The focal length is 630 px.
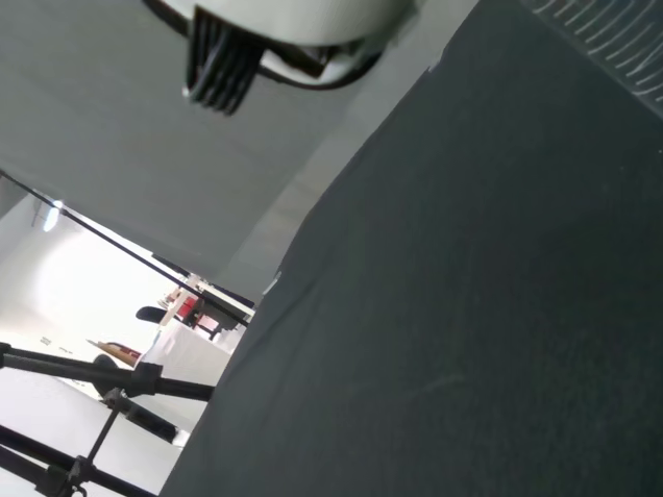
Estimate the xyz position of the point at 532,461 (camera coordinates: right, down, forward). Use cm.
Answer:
(5.2, 5.6, 16.7)

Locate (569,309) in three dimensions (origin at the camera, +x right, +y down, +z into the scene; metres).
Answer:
(0.072, 0.019, 0.193)

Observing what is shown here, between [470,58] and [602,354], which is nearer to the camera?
[602,354]

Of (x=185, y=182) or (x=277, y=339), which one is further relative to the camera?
(x=185, y=182)

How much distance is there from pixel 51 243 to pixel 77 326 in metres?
1.072

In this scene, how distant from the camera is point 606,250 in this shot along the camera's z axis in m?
0.195

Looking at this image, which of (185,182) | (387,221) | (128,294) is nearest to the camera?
(387,221)

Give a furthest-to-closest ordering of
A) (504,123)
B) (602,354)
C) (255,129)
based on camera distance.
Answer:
1. (255,129)
2. (504,123)
3. (602,354)

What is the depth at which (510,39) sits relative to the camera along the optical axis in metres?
0.470

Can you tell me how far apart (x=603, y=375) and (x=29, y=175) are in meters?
2.199

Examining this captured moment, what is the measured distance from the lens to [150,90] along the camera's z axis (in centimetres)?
179.1

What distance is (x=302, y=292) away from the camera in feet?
1.984

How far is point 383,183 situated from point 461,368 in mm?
349

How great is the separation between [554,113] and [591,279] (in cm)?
13.4

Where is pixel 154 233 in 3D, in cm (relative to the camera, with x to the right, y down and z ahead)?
(-60.9, -5.0, 220.3)

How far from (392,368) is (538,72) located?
191 millimetres

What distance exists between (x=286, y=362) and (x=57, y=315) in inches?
287.64

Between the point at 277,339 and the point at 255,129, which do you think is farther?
the point at 255,129

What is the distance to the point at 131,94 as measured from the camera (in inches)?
71.26

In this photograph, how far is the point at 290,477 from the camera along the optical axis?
32.4 cm

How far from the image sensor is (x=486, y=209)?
304 millimetres

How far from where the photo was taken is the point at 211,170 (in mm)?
1977

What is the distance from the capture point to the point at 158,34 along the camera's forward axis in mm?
1669
